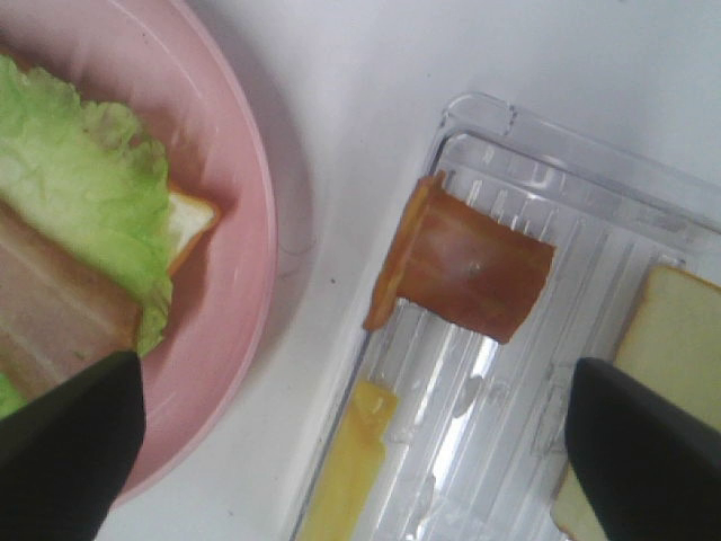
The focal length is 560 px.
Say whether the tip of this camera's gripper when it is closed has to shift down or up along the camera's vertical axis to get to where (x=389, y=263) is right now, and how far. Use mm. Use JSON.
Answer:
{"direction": "up", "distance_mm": 28}

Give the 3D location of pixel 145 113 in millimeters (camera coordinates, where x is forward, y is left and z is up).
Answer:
(204, 77, 49)

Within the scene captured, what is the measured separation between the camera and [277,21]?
0.677ft

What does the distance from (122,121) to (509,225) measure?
0.468 feet

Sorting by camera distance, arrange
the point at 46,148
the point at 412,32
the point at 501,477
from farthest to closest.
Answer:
the point at 501,477, the point at 412,32, the point at 46,148

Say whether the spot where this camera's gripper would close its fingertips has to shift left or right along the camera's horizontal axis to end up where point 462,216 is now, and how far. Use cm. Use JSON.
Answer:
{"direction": "right", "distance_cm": 3.8}

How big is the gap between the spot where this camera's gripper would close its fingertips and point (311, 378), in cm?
10.6

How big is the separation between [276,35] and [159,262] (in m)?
0.092

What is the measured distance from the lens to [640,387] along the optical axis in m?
0.104

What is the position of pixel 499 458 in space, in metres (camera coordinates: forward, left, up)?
(0.229, -0.056, -0.084)

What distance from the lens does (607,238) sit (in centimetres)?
21.9

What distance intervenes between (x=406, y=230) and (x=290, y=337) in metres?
0.096

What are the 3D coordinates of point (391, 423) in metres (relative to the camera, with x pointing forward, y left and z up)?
(0.225, -0.012, -0.069)

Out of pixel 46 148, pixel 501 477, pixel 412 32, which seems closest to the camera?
pixel 46 148

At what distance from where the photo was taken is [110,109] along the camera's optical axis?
0.184 meters

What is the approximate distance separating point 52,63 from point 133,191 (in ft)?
0.193

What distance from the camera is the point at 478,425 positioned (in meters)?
0.227

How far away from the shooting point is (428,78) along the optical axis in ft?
0.691

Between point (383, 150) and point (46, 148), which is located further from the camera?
point (383, 150)

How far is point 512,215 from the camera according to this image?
21.7cm

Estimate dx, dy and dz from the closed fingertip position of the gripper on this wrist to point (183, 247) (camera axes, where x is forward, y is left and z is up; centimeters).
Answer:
(7.2, 6.1, 3.2)

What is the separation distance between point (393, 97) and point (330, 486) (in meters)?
0.138

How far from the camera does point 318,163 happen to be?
0.213 m

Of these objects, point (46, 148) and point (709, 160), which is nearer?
point (46, 148)

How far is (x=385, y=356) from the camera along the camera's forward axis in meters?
0.221

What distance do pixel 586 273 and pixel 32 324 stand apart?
199 millimetres

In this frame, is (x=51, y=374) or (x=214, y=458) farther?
(x=214, y=458)
